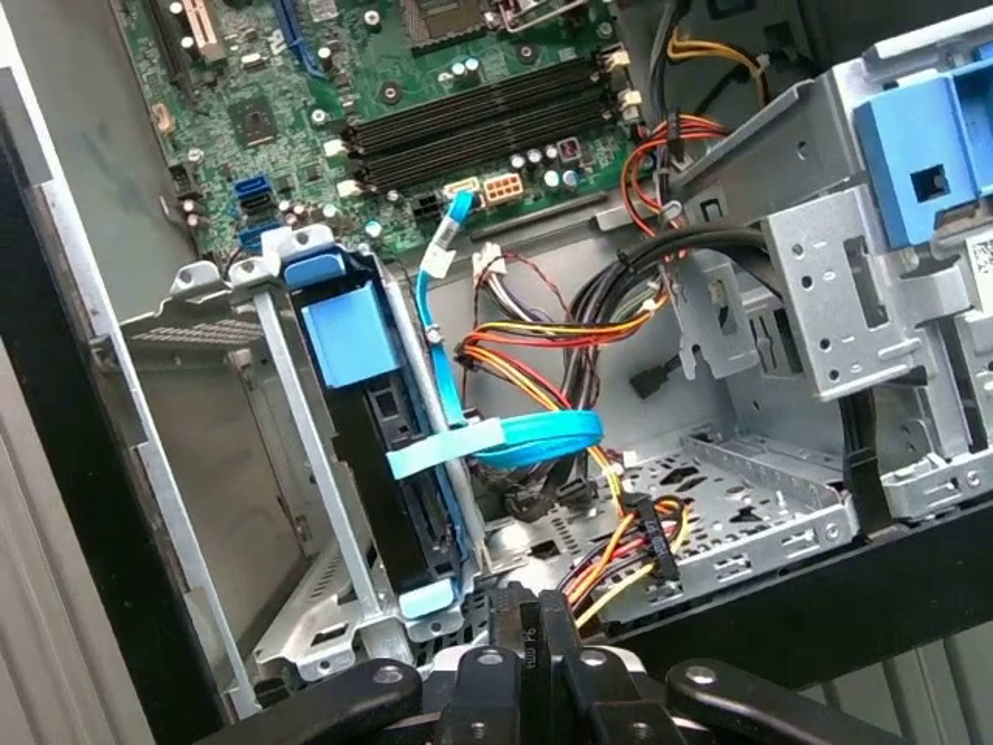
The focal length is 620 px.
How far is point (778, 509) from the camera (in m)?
0.23
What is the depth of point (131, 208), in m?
0.26
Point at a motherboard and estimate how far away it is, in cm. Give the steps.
Pixel: (346, 115)
Opposite edges: (155, 130), (638, 130)
Size in pixels = 638 - 155 = 483 px
Real size ~ 24.9 cm
Distance = focal length * real size / size in pixels = 620 * 24.9 / 483 = 32.0 cm
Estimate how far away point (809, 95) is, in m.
0.20
